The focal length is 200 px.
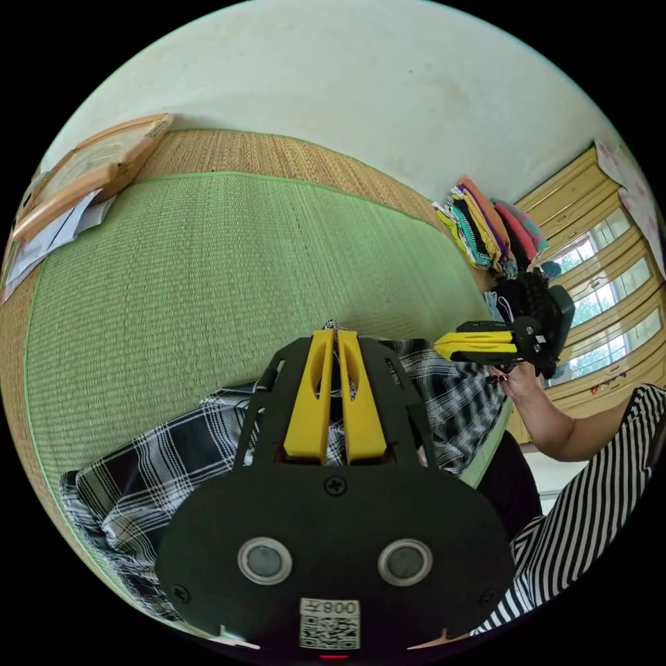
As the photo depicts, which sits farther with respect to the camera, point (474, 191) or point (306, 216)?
point (474, 191)

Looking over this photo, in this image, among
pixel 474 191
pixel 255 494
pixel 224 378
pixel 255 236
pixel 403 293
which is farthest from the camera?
pixel 474 191

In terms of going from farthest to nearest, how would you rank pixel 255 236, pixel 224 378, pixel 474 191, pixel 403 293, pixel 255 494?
pixel 474 191
pixel 403 293
pixel 255 236
pixel 224 378
pixel 255 494

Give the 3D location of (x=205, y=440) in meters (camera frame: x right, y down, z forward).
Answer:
(-0.130, 0.100, 0.156)

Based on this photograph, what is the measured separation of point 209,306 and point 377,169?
91.1cm

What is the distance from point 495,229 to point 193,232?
1.127 meters

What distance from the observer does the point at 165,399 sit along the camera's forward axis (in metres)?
0.159

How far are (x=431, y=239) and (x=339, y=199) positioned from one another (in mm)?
391

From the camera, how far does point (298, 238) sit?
31.9cm

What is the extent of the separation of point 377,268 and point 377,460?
1.275ft

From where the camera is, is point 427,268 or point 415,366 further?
point 427,268

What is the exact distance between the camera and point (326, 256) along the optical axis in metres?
0.336

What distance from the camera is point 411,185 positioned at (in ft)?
2.476

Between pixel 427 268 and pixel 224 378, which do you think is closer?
pixel 224 378

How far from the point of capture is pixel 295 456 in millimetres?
60

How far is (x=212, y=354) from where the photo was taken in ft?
0.663

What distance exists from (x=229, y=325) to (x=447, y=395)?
385 mm

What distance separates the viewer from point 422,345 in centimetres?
33.6

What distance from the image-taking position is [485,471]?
346 mm

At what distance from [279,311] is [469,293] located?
694 millimetres

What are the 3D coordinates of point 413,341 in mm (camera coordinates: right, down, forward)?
(136, 3, 327)

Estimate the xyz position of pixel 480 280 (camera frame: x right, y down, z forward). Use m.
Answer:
(0.715, -0.293, 0.785)

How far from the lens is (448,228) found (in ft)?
2.675
